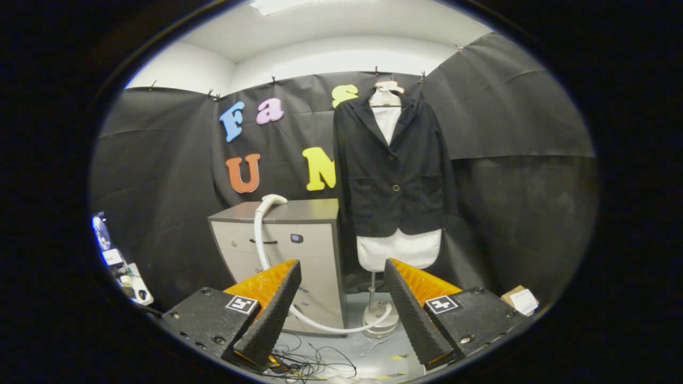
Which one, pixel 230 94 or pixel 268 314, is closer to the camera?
pixel 268 314

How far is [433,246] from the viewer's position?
56.7 centimetres

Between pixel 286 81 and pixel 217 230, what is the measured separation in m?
1.164

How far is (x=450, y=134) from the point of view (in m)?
0.785

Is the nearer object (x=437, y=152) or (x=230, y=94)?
(x=437, y=152)

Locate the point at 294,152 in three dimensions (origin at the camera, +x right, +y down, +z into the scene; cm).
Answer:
(-33.4, -32.4, 105.0)

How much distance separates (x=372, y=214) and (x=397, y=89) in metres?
1.090

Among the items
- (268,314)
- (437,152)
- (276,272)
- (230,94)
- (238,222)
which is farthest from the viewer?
(230,94)

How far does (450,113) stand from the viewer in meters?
0.736

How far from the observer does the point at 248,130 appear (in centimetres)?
98.8

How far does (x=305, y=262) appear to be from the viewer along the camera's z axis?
1.777 feet

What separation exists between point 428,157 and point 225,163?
50.60 inches

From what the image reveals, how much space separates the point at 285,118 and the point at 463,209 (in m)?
1.302

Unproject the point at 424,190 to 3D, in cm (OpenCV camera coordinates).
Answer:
(27.8, -2.3, 56.7)

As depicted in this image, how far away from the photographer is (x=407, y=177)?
1.887 feet

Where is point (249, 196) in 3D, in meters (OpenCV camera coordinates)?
(-0.692, 0.002, 1.092)

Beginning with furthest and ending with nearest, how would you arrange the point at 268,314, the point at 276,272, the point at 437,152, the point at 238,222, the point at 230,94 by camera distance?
the point at 230,94
the point at 437,152
the point at 238,222
the point at 276,272
the point at 268,314

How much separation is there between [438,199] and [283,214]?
55.7 centimetres

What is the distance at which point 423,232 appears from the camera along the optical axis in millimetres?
570

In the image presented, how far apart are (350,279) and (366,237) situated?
54.9cm

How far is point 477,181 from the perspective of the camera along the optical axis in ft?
2.209

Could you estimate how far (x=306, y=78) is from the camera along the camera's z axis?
914 mm

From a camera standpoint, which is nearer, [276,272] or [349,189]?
[276,272]
